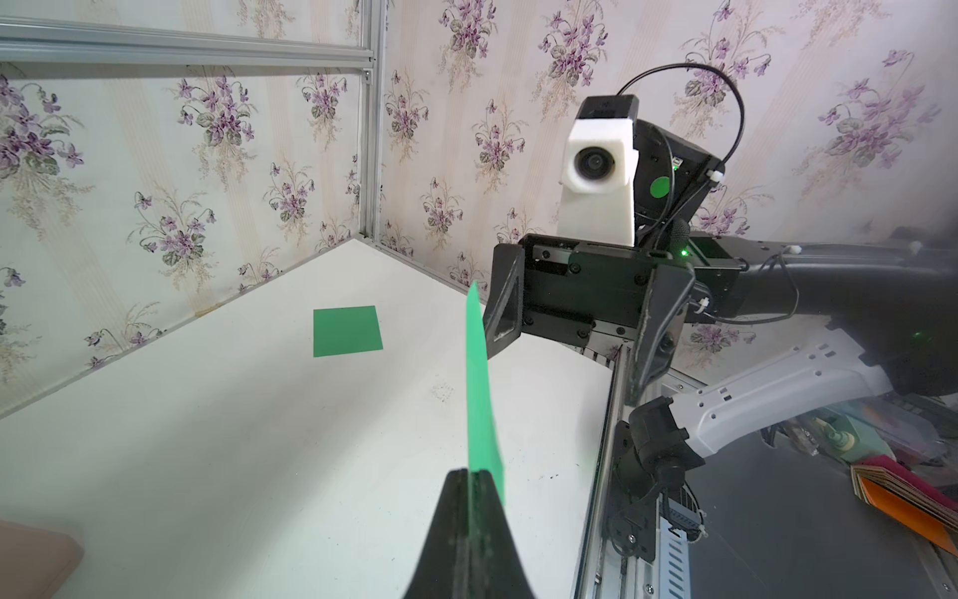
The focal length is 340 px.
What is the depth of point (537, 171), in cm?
71.2
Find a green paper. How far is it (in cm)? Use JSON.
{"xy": [344, 327], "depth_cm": 64.4}
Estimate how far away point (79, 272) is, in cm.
45.3
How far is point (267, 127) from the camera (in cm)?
61.5
